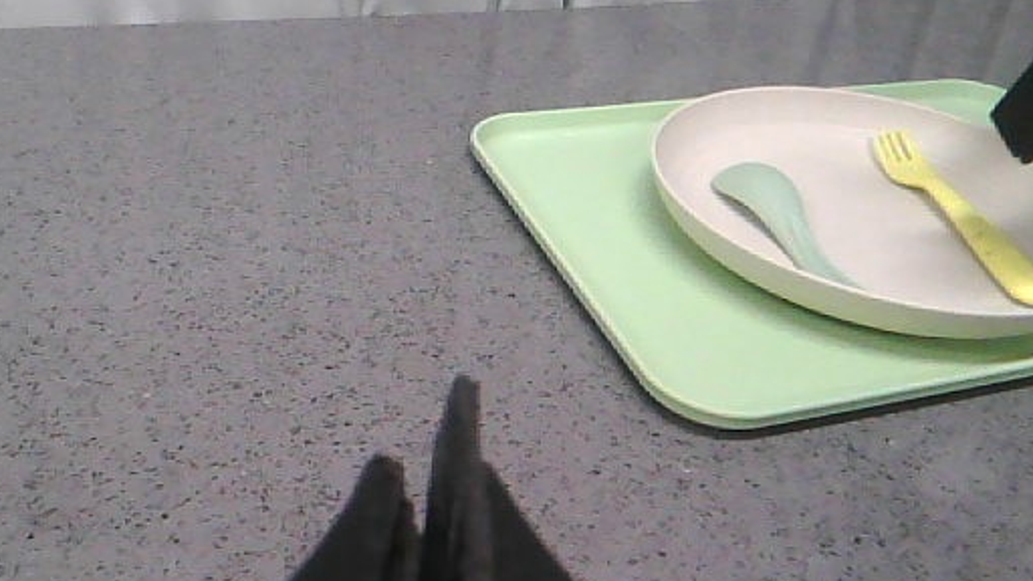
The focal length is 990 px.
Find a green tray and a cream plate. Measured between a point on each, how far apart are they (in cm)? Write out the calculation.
Green tray: at (731, 356), depth ~ 41.3 cm
Cream plate: at (925, 285), depth ~ 46.6 cm
Offset across the image ~ 11.0 cm
Depth offset = 46.6 - 41.3 = 5.3 cm
Straight-line distance = sqrt(offset across the image**2 + depth offset**2) = sqrt(11.0**2 + 5.3**2) = 12.2 cm
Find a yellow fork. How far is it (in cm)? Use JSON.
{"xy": [1017, 275], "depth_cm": 46.2}
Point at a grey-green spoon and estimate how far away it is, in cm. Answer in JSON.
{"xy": [757, 188], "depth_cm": 50.0}
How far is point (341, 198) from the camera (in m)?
0.507
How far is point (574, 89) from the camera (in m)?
0.643
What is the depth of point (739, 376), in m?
0.402
